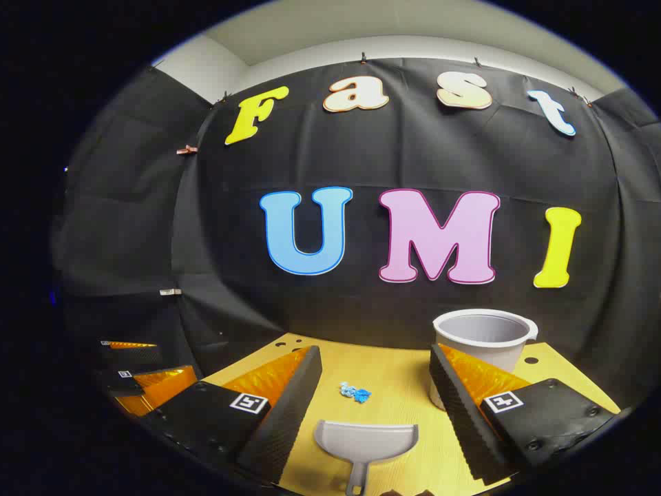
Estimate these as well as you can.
- I want to know how far the table at (399,385) is from point (560,265). Measure in meters. Reply in plain English.
- From the table at (399,385) to point (560,265) it is 0.670 metres.
- Measure how far point (478,396) and point (273,217) are from each other. Measure in meters. Reply in plain English.
- Between point (478,396) and point (273,217), the distance is 0.714 metres.
- What's the depth to point (368,107)? Measure in meters. Reply in plain English.
- Point (368,107) sits 0.589 metres from the camera.
- Measure point (397,322) to point (368,107), straight line. Measure in meters. Reply in plain English.
- The straight-line distance between point (397,322) and point (368,107) is 0.818 metres.
- Please report the distance between the lens and point (397,322). Measure in meters. Reply in plain English.
- The range from the camera to point (397,322) is 0.647 metres.
- depth of the table at (399,385)
Measure in meters. Reply in plain English.
- Along the camera's viewing axis, the table at (399,385) is 0.464 metres out.
- Could you estimate how far point (429,338) is from the camera? Measure in meters. Reply in plain English.
- As far as I can tell, point (429,338) is 0.620 metres from the camera.
